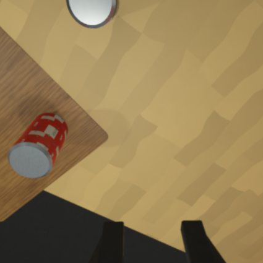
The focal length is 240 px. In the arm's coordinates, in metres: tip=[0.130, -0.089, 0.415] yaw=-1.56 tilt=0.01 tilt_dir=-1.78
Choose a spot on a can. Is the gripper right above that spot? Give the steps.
Can: pixel (92, 12)
Where the gripper would land: (134, 70)
Gap right in the picture ≈ -0.048 m
Gap up in the picture ≈ 0.091 m
Picture right, in the arm's axes = (cos(yaw), sin(yaw)) = (cos(-1.56), sin(-1.56)) = (0.011, -1.000)
Picture up, in the arm's axes = (-sin(yaw), cos(yaw)) = (1.000, 0.011)
Move = gap right · picture right + gap up · picture up = -0.048 · (0.011, -1.000) + 0.091 · (1.000, 0.011) = (0.090, 0.049) m
Goal = tip + move = (0.130, -0.089) + (0.090, 0.049) = (0.220, -0.040) m
Distance to move = √(0.090² + 0.049²) = 0.102 m
Lined up (within 0.02 m)? 0.102 ≥ 0.02, so no
